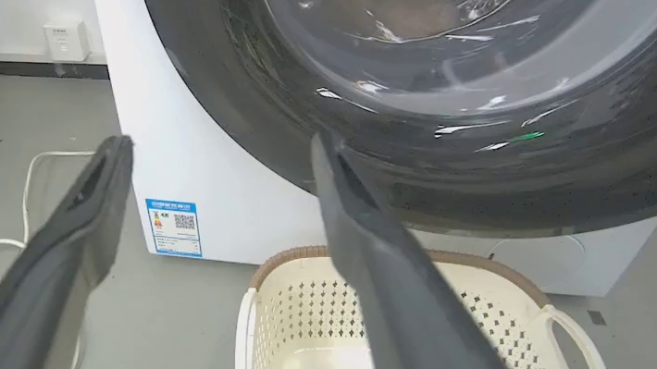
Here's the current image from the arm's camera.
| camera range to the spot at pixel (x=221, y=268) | 672mm |
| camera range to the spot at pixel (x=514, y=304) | 533mm |
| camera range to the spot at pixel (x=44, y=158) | 819mm |
